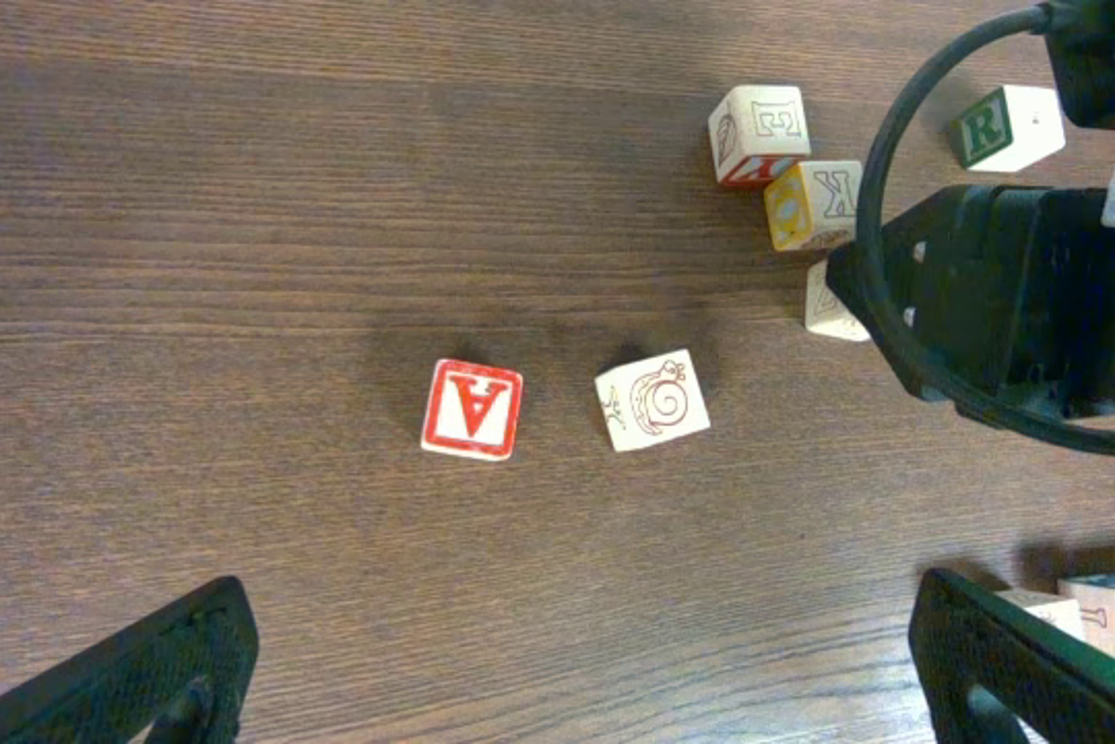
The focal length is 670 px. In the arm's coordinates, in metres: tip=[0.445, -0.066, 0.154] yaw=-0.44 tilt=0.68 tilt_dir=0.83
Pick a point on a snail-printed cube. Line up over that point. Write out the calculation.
Snail-printed cube: at (653, 404)
Going straight down, the gripper lands at: (481, 542)
Error right in the picture ≈ 0.058 m
Error up in the picture ≈ 0.051 m
Picture right, in the arm's axes = (cos(yaw), sin(yaw)) = (cos(-0.44), sin(-0.44)) = (0.905, -0.426)
Picture up, in the arm's axes = (-sin(yaw), cos(yaw)) = (0.426, 0.905)
Move = error right * picture right + error up * picture up = 0.058 * (0.905, -0.426) + 0.051 * (0.426, 0.905) = (0.074, 0.021) m
New position = tip + move = (0.445, -0.066) + (0.074, 0.021) = (0.519, -0.045) m
Length of the move = sqrt(0.074^2 + 0.021^2) = 0.077 m
Lined up before moving (within 0.02 m)? 0.077 >= 0.02, so no
